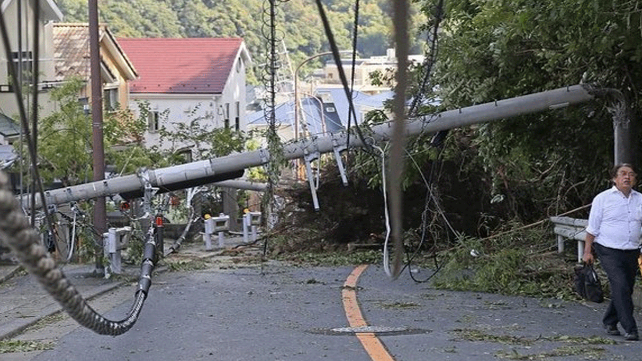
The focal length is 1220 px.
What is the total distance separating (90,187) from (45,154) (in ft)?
20.1

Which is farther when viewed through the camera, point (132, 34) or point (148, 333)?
point (132, 34)

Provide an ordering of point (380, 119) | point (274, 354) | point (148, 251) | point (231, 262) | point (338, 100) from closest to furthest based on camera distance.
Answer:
point (274, 354), point (148, 251), point (380, 119), point (231, 262), point (338, 100)

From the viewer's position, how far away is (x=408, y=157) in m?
21.1

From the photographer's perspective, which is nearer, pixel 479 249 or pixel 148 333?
pixel 148 333

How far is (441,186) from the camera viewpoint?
27175 mm

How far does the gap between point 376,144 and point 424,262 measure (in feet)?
16.7

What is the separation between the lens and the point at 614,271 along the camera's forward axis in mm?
11624

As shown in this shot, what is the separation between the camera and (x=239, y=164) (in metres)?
21.3

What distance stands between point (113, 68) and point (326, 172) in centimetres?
2105

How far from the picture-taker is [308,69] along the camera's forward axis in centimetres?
4665

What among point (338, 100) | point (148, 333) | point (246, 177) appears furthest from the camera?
point (338, 100)

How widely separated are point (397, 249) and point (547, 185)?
66.3 ft

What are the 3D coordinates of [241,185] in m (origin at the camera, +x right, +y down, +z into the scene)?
(-2.21, 0.14, 33.92)

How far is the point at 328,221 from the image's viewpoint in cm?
2826

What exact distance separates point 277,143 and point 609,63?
5.21 meters

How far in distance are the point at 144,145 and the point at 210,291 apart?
1793 centimetres

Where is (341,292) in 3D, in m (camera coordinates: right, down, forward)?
(0.29, 1.61, 17.62)

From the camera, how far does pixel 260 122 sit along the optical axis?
67.8 meters

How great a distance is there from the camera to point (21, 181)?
500 inches

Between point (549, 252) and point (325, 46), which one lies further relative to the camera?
point (325, 46)

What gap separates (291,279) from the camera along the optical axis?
67.8 ft

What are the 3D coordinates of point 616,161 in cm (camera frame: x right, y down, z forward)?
(456, -29, 1884)
